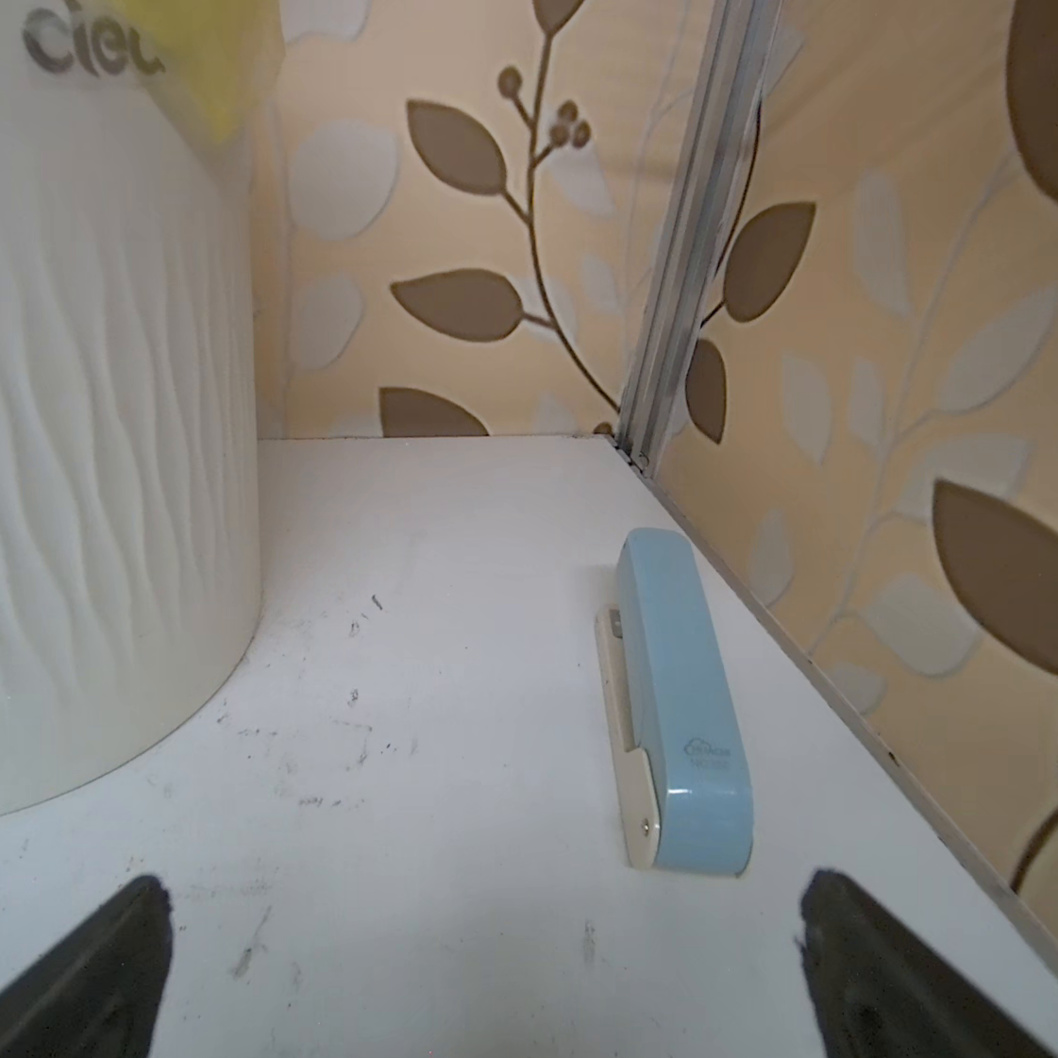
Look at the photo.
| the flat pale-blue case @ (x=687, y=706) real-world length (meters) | 0.148 |
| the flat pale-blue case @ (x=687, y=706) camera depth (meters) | 0.248 |
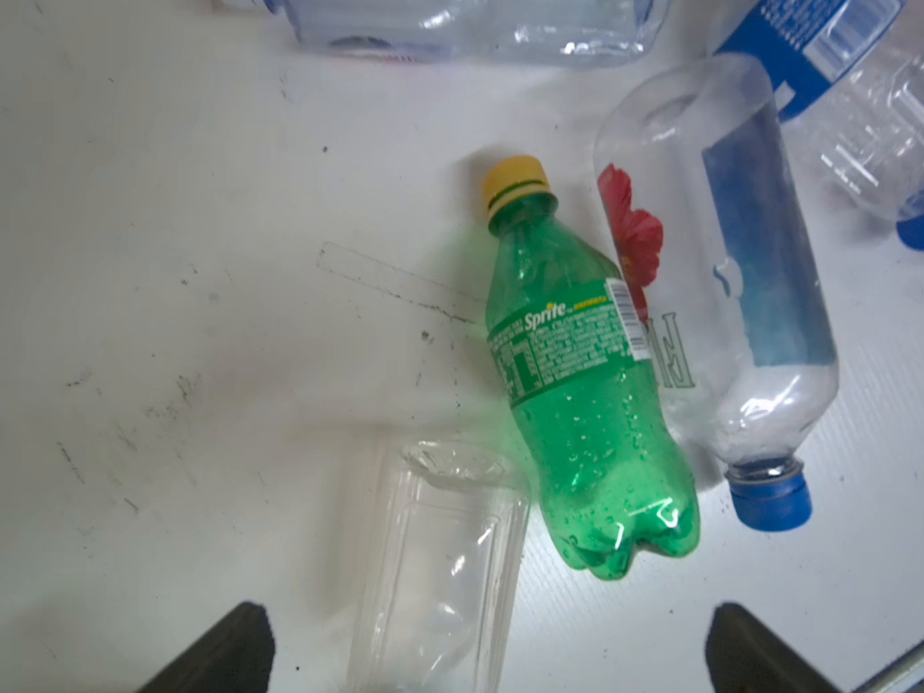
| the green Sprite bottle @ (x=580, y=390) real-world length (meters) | 0.155 |
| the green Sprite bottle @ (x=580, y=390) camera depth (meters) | 0.161 |
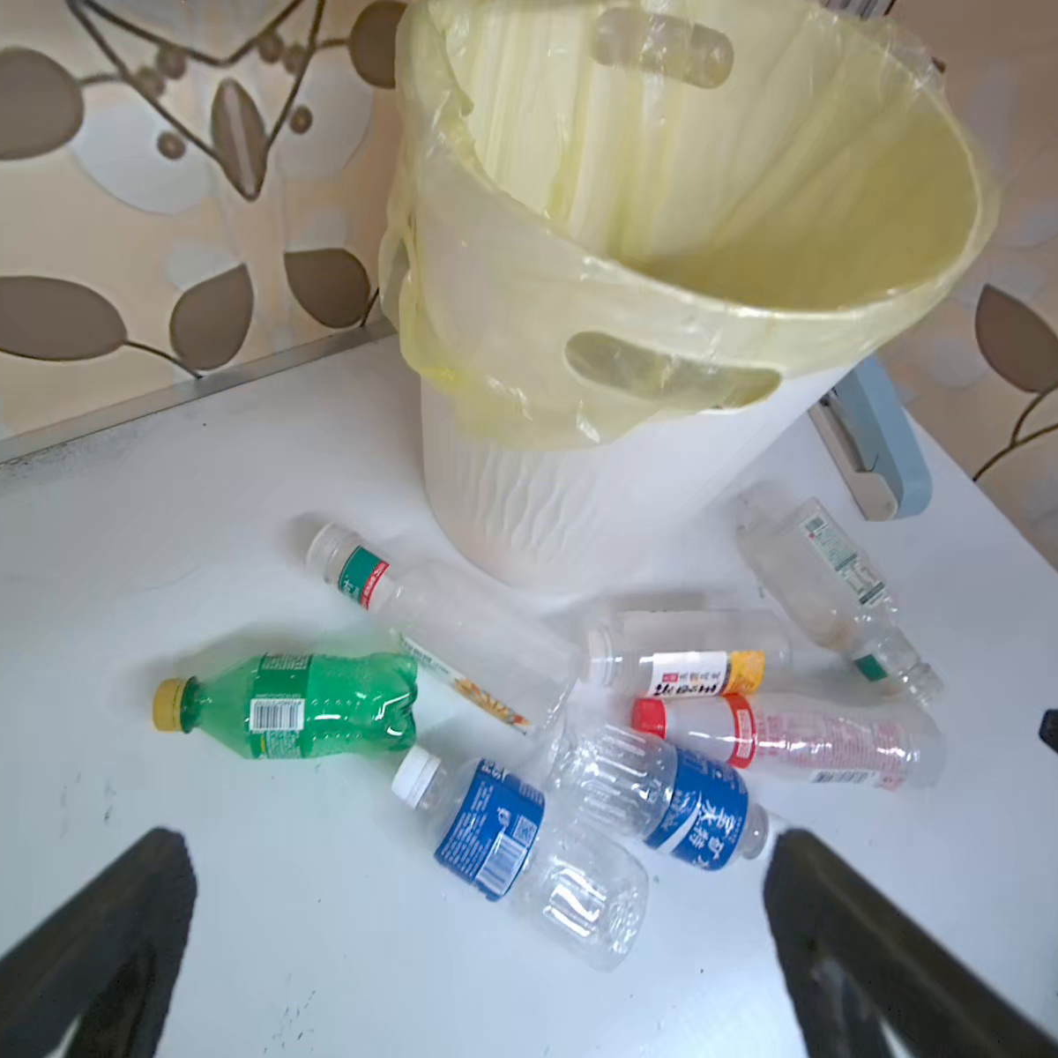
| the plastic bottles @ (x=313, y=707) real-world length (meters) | 0.161 |
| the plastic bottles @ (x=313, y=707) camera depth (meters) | 0.356 |
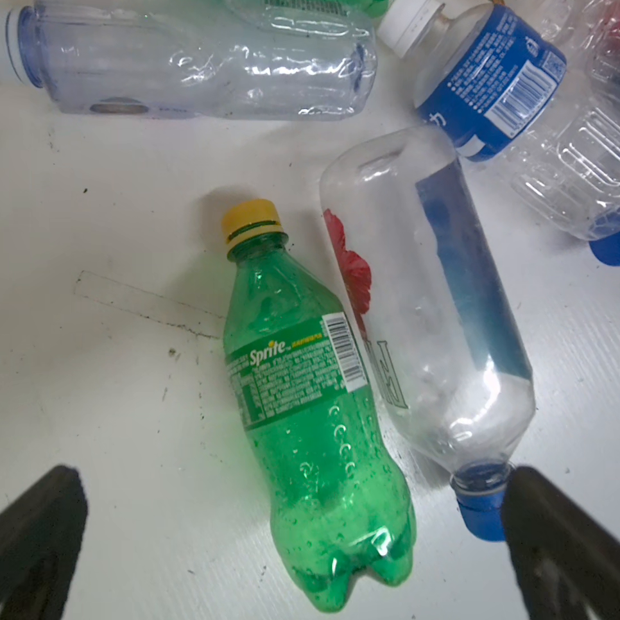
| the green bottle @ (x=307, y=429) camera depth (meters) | 0.170 |
